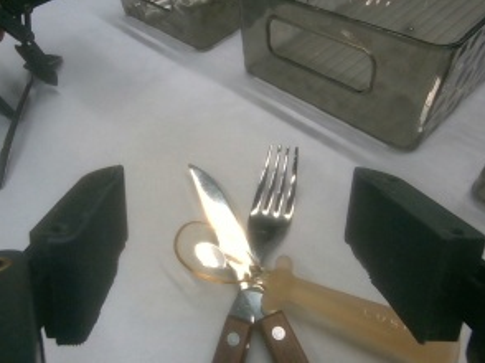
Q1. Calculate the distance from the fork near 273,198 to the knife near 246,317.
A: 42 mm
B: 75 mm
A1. B: 75 mm

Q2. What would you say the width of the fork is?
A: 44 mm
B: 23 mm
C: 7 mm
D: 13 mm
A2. B: 23 mm

